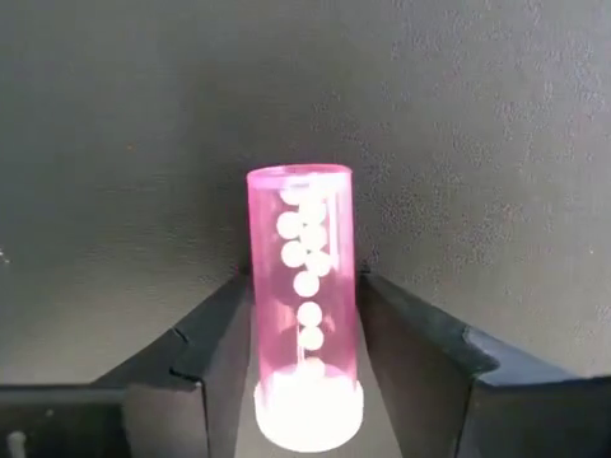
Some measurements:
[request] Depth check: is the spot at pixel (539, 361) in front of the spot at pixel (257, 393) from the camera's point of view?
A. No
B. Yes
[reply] B
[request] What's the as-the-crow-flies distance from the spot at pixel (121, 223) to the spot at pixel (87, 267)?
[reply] 0.016 m.
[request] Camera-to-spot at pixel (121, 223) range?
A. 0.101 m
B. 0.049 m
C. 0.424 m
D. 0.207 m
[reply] A
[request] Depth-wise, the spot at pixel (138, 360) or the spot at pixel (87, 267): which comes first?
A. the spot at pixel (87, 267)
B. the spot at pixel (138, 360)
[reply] B
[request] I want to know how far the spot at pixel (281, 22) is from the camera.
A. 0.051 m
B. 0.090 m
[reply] B
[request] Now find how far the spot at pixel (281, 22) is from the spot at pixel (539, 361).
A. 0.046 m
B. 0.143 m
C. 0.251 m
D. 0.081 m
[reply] D
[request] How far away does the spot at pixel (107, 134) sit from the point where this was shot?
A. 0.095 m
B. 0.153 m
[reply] A
